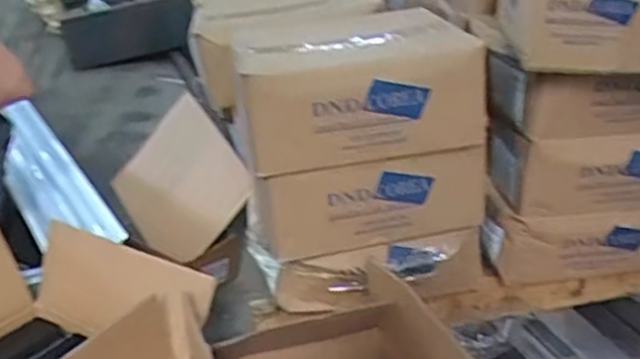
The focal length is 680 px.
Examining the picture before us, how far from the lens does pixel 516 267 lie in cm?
108.5

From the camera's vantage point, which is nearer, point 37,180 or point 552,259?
point 552,259

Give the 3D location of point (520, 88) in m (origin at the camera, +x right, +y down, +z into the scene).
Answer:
(0.276, -0.126, 0.933)

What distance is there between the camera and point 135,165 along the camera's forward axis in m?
1.317

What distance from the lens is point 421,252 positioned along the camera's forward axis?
38.42 inches

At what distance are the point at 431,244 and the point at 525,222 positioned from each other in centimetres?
15.8

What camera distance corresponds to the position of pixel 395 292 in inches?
35.29

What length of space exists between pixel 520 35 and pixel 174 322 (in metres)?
0.594

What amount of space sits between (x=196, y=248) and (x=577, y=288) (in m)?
0.730

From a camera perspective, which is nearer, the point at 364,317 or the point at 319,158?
the point at 319,158

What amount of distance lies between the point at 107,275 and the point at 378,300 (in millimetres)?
385

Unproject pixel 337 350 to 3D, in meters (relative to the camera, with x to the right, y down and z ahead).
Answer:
(0.026, 0.256, 1.017)

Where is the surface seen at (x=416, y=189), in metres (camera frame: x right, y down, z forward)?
(0.131, 0.013, 0.926)

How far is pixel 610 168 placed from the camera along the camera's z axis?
994 mm

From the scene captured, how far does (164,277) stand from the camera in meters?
0.934

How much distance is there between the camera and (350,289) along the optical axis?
977mm

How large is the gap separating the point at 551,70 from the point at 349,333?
18.34 inches

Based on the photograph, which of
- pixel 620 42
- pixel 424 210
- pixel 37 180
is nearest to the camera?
pixel 620 42

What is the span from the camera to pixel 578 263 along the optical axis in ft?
3.542

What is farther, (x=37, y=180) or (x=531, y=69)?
(x=37, y=180)

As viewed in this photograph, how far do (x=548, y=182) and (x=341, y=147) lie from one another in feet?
1.105

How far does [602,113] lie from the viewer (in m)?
0.950

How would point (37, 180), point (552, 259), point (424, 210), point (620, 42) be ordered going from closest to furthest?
point (620, 42) < point (424, 210) < point (552, 259) < point (37, 180)
